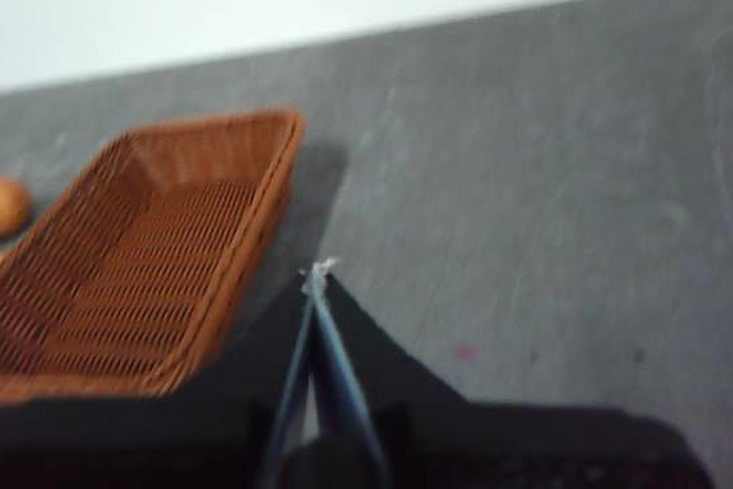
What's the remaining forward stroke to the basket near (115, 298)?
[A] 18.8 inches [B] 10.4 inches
B
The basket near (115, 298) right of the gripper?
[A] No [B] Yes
A
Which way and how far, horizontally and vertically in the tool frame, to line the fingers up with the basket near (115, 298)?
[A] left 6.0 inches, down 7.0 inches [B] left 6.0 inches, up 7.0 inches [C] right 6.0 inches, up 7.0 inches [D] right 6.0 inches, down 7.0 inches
A
